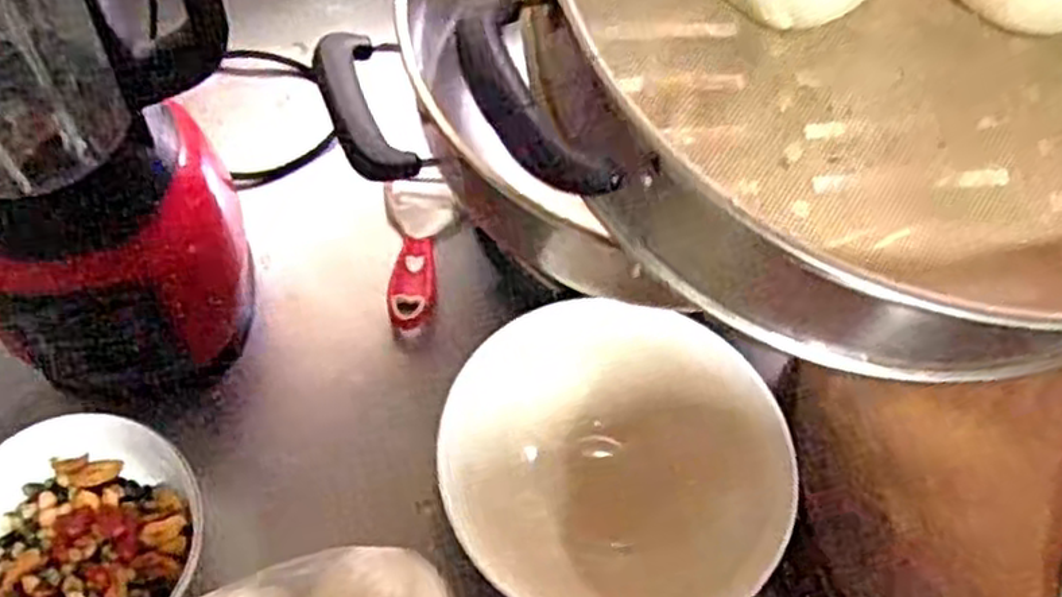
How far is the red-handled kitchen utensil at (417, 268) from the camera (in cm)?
72.1
